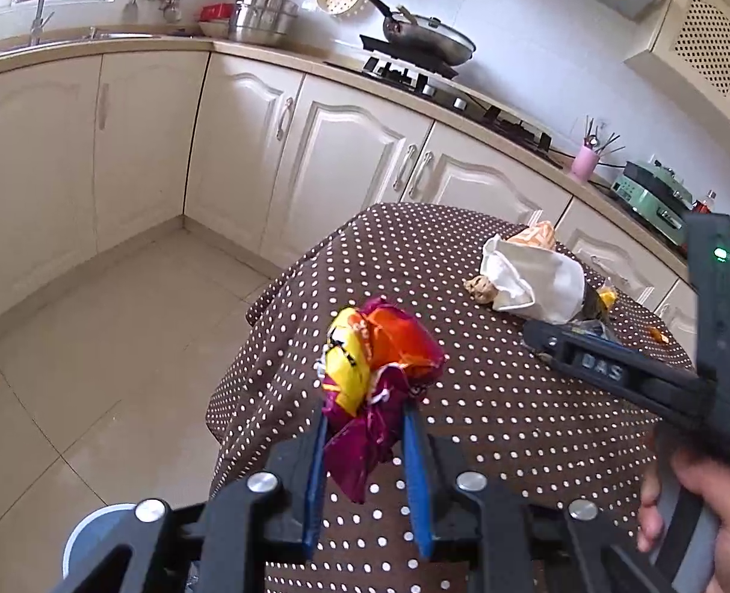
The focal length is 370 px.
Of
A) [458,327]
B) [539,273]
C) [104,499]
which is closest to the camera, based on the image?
[458,327]

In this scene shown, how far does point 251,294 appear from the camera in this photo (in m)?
1.255

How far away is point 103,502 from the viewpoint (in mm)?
562

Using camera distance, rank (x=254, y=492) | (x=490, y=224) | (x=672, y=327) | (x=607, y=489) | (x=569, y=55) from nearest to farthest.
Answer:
(x=254, y=492), (x=607, y=489), (x=490, y=224), (x=672, y=327), (x=569, y=55)

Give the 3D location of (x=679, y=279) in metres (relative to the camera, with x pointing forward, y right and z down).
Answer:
(0.766, 0.883, -0.064)

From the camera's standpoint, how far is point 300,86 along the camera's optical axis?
3.152 feet

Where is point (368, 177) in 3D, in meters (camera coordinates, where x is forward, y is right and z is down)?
(1.024, 0.011, -0.340)

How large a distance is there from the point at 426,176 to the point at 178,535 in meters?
0.994

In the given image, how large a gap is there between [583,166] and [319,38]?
1204 mm

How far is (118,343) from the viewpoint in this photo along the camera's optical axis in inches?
35.05

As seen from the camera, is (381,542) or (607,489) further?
(607,489)

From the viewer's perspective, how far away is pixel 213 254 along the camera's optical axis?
4.423 feet

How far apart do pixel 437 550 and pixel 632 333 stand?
0.440 m

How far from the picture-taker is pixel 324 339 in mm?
211

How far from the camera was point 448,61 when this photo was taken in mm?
1037

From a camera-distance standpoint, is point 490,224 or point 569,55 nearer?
point 490,224

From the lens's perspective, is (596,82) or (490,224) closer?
(490,224)

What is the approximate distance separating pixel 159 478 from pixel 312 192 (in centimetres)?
90.0

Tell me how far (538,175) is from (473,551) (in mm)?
950

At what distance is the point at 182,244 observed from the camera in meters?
1.332

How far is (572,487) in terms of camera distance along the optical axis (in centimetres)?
17.0

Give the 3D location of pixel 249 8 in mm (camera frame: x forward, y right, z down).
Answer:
(1110, -457, -1171)

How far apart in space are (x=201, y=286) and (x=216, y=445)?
598 mm
